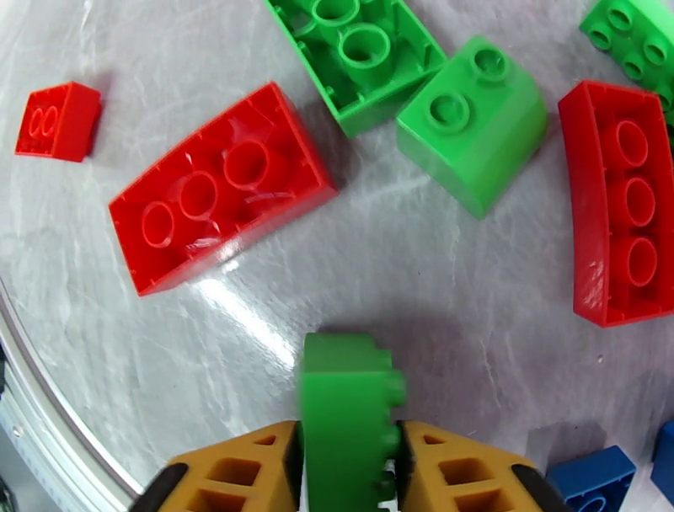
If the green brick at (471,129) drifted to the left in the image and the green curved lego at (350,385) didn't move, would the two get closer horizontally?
Yes.
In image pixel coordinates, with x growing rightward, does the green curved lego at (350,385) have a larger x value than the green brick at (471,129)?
No.
